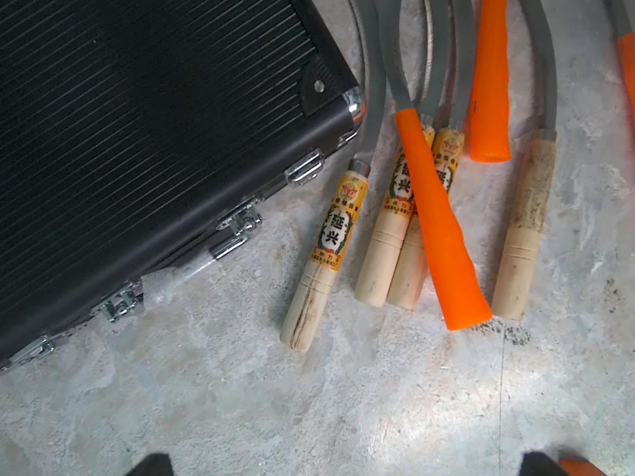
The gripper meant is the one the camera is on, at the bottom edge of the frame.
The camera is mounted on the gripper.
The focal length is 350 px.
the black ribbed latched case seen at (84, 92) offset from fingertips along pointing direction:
6.0in
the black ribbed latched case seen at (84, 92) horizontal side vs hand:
left
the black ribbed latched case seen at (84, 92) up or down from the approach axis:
up
